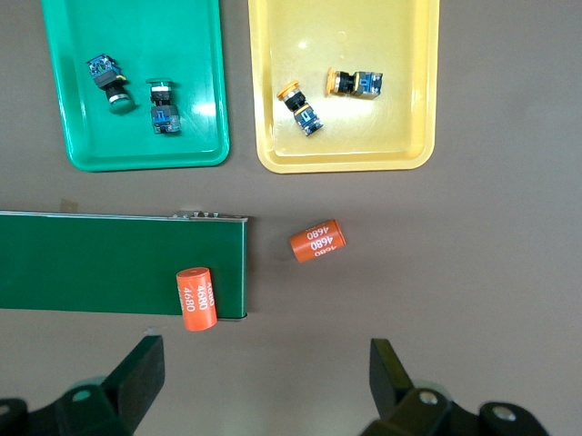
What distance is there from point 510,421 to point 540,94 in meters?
0.588

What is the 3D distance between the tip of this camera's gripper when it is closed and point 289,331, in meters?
0.465

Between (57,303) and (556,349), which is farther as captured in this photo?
(556,349)

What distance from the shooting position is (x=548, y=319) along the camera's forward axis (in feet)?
1.948

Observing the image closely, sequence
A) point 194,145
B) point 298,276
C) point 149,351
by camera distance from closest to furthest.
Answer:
point 149,351, point 194,145, point 298,276

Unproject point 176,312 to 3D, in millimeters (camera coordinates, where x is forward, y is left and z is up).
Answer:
(533, 177, -141)

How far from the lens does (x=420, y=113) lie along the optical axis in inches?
20.80

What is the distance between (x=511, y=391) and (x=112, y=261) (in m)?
0.709

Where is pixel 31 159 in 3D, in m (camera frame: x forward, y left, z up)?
(0.564, 0.424, 0.097)

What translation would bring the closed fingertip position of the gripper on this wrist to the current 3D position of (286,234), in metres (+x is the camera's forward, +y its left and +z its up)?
(0.413, 0.000, 0.035)

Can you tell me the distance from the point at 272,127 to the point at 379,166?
0.175m

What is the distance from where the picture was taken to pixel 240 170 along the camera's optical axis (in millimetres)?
559

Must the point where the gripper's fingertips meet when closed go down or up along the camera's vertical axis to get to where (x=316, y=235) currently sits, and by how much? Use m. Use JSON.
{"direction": "up", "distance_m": 0.035}

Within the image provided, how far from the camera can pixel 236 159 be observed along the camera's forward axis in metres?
0.556

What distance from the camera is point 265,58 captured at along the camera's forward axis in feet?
1.708

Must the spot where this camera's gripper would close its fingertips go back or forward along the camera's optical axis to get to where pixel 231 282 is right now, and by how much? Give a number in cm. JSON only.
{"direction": "forward", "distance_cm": 36.3}

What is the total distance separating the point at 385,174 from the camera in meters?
0.554

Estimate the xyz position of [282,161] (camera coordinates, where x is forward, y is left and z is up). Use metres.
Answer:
(0.545, 0.017, 0.090)

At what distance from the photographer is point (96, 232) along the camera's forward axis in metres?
0.512

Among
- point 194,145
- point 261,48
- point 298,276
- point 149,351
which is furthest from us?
point 298,276

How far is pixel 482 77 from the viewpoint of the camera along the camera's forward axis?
52.3 cm

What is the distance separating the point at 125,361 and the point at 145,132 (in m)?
0.496

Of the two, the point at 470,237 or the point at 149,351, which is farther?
the point at 470,237

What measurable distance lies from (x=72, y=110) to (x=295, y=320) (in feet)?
1.601

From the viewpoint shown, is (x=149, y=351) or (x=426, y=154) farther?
(x=426, y=154)

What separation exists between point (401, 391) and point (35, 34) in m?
0.681

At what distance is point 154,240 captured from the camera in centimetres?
51.3
